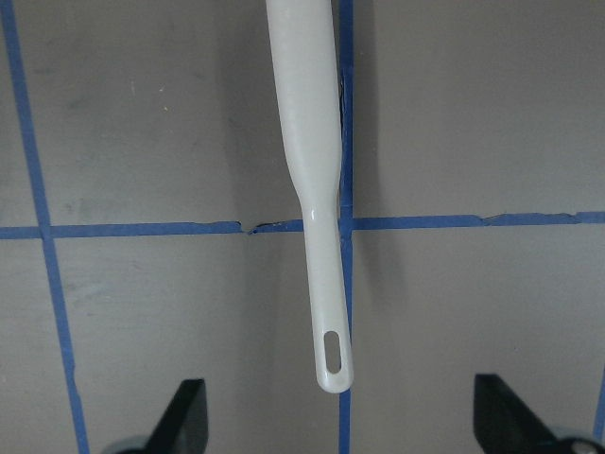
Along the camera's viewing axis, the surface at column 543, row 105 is 33.0cm out.
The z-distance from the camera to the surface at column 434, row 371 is 38.6cm.
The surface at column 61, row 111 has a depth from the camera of 32.4cm.
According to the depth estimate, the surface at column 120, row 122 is 32.7cm from the camera.
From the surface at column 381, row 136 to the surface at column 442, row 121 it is 4.8cm.
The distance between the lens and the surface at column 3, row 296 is 36.0cm.
